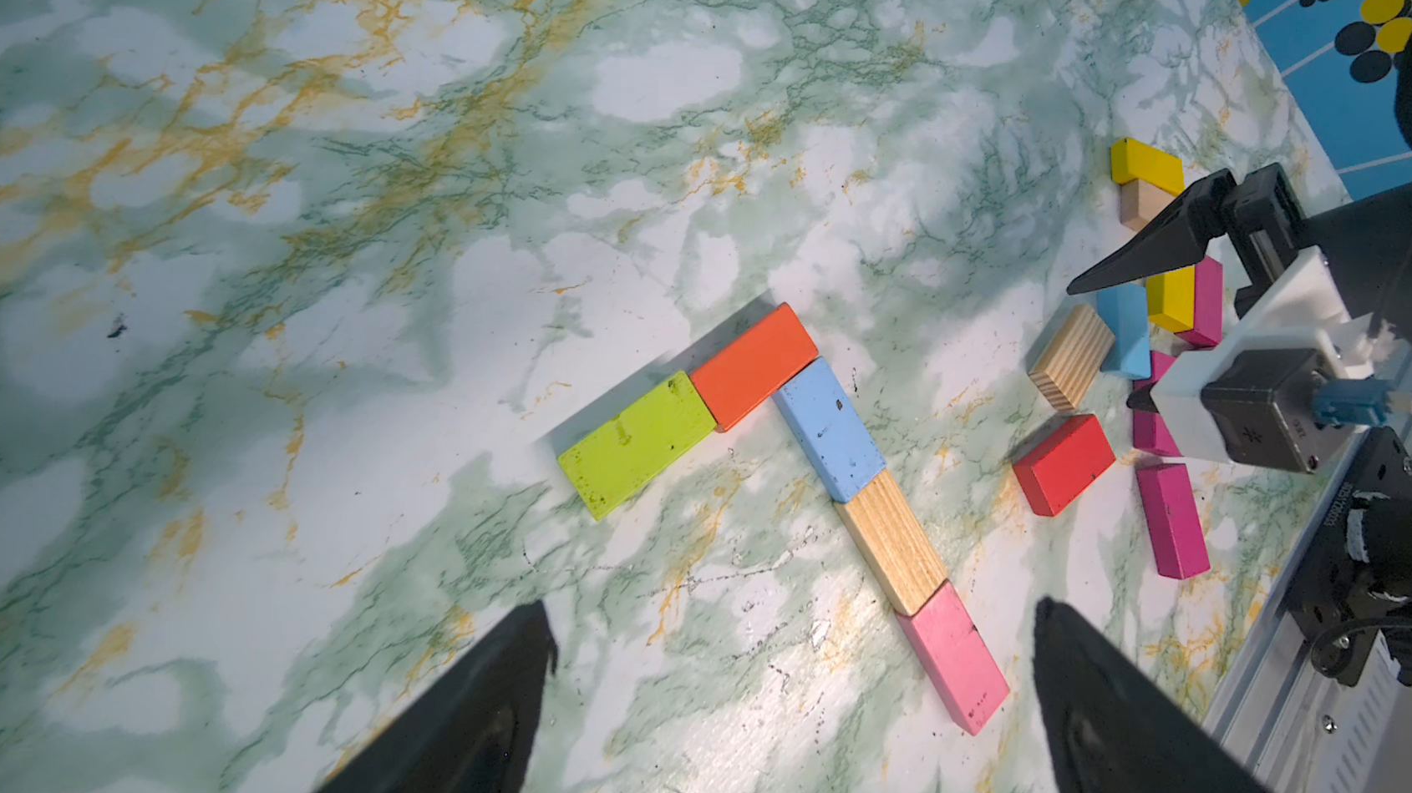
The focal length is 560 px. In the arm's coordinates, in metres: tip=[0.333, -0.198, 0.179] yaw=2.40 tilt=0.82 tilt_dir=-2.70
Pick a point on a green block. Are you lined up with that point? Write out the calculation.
Green block: at (612, 463)
Spot straight below the gripper: (638, 546)
Error right in the picture ≈ -0.015 m
Error up in the picture ≈ 0.031 m
Picture right, in the arm's axes = (cos(yaw), sin(yaw)) = (cos(2.40), sin(2.40)) = (-0.737, 0.675)
Picture up, in the arm's axes = (-sin(yaw), cos(yaw)) = (-0.675, -0.737)
Move = error right × picture right + error up × picture up = -0.015 × (-0.737, 0.675) + 0.031 × (-0.675, -0.737) = (-0.010, -0.033) m
Target = tip + move = (0.333, -0.198) + (-0.010, -0.033) = (0.323, -0.231) m
Distance to move = √((-0.010)² + (-0.033)²) = 0.034 m
Lined up (within 0.02 m)? 0.034 ≥ 0.02, so no
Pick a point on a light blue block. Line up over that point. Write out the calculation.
Light blue block: at (813, 401)
Spot straight below the gripper: (638, 546)
Error right in the picture ≈ 0.076 m
Error up in the picture ≈ 0.060 m
Picture right, in the arm's axes = (cos(yaw), sin(yaw)) = (cos(2.40), sin(2.40)) = (-0.737, 0.675)
Picture up, in the arm's axes = (-sin(yaw), cos(yaw)) = (-0.675, -0.737)
Move = error right × picture right + error up × picture up = 0.076 × (-0.737, 0.675) + 0.060 × (-0.675, -0.737) = (-0.097, 0.007) m
Target = tip + move = (0.333, -0.198) + (-0.097, 0.007) = (0.236, -0.191) m
Distance to move = √((-0.097)² + 0.007²) = 0.097 m
Already lined up (within 0.02 m)? 0.097 ≥ 0.02, so no
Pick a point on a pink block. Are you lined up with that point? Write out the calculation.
Pink block: at (941, 630)
Spot straight below the gripper: (638, 546)
Error right in the picture ≈ 0.142 m
Error up in the picture ≈ -0.039 m
Picture right, in the arm's axes = (cos(yaw), sin(yaw)) = (cos(2.40), sin(2.40)) = (-0.737, 0.675)
Picture up, in the arm's axes = (-sin(yaw), cos(yaw)) = (-0.675, -0.737)
Move = error right × picture right + error up × picture up = 0.142 × (-0.737, 0.675) + (-0.039) × (-0.675, -0.737) = (-0.078, 0.125) m
Target = tip + move = (0.333, -0.198) + (-0.078, 0.125) = (0.255, -0.073) m
Distance to move = √((-0.078)² + 0.125²) = 0.147 m
Lined up (within 0.02 m)? 0.147 ≥ 0.02, so no
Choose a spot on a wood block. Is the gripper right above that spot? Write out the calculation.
Wood block: at (885, 529)
Spot straight below the gripper: (638, 546)
Error right in the picture ≈ 0.114 m
Error up in the picture ≈ 0.004 m
Picture right, in the arm's axes = (cos(yaw), sin(yaw)) = (cos(2.40), sin(2.40)) = (-0.737, 0.675)
Picture up, in the arm's axes = (-sin(yaw), cos(yaw)) = (-0.675, -0.737)
Move = error right × picture right + error up × picture up = 0.114 × (-0.737, 0.675) + 0.004 × (-0.675, -0.737) = (-0.087, 0.074) m
Target = tip + move = (0.333, -0.198) + (-0.087, 0.074) = (0.246, -0.124) m
Distance to move = √((-0.087)² + 0.074²) = 0.114 m
Lined up (within 0.02 m)? 0.114 ≥ 0.02, so no
